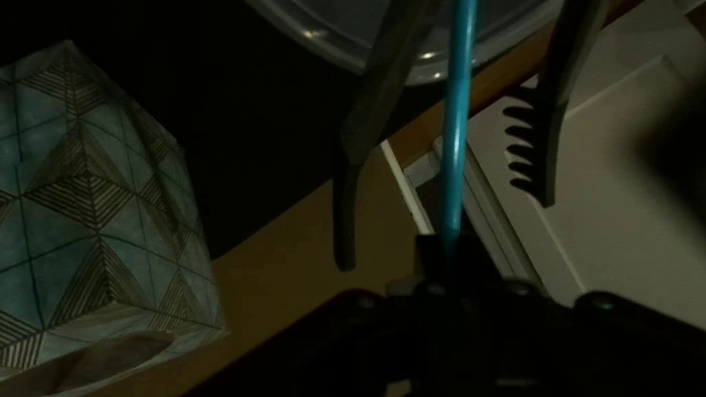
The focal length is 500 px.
**Question:** Which lies at a shorter distance from the camera: pixel column 419, row 184 or pixel column 519, row 229?
1. pixel column 519, row 229
2. pixel column 419, row 184
**Answer:** 1

**Question:** Tell me which of pixel column 504, row 67 and pixel column 88, row 278 is more distant from the lens.
1. pixel column 504, row 67
2. pixel column 88, row 278
**Answer:** 1

**Question:** Estimate, in the real 3D scene, the distance from pixel column 519, row 229 to pixel column 504, row 67.
1. 118 centimetres
2. 27 centimetres
3. 56 centimetres
**Answer:** 3

**Question:** From the camera, how far is pixel column 87, row 248?
1. 27 centimetres
2. 19 centimetres
**Answer:** 2

**Question:** distance camera pixel column 648, row 41
1. 160 centimetres
2. 86 centimetres
**Answer:** 1

